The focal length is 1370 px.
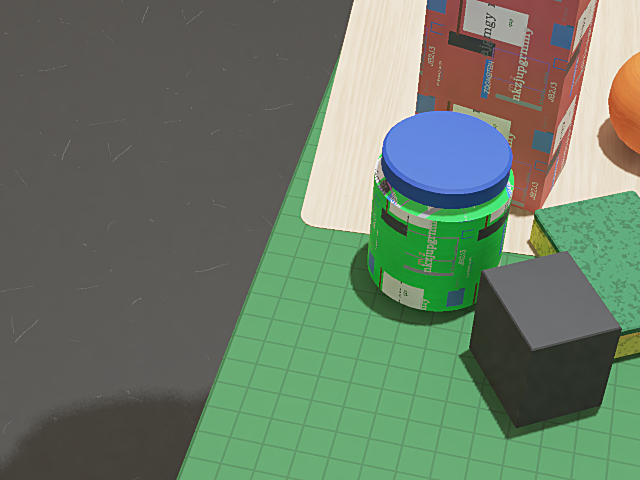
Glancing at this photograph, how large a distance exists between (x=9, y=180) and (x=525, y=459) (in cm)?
144.9

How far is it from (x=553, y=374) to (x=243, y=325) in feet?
0.626

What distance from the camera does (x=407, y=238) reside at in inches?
31.51

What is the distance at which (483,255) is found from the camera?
812 millimetres

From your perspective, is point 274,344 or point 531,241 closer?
point 274,344

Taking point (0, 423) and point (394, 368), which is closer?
point (394, 368)

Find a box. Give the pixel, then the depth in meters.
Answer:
[543, 338], 0.738 meters

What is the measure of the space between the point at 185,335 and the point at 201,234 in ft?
0.660

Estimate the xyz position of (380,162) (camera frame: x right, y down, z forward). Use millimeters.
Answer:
(36, -46, 815)

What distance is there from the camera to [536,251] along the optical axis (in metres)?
0.884

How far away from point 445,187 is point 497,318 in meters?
0.079

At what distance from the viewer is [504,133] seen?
2.887ft

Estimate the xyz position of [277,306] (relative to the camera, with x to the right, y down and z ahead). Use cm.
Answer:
(-2.6, 4.1, 84.1)

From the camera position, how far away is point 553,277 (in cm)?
77.3

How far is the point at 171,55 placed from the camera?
91.36 inches

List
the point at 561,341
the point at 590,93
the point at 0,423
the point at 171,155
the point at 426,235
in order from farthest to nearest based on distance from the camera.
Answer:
the point at 171,155 > the point at 0,423 > the point at 590,93 > the point at 426,235 > the point at 561,341

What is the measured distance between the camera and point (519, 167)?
0.892 metres

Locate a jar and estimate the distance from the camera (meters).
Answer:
(439, 209), 0.783 meters

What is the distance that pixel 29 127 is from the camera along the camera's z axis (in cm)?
216.5
